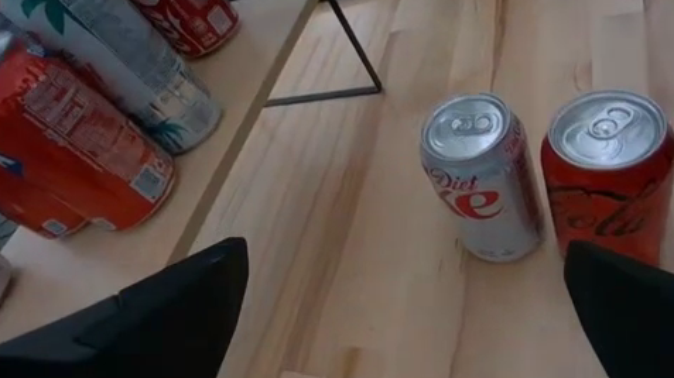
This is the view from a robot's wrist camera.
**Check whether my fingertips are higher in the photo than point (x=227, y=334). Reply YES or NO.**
YES

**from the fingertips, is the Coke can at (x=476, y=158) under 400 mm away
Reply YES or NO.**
YES

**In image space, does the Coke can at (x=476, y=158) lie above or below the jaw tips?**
above

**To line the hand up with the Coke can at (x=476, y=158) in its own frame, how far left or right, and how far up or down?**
right by 50 mm; down by 20 mm

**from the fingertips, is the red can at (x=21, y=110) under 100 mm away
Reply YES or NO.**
NO

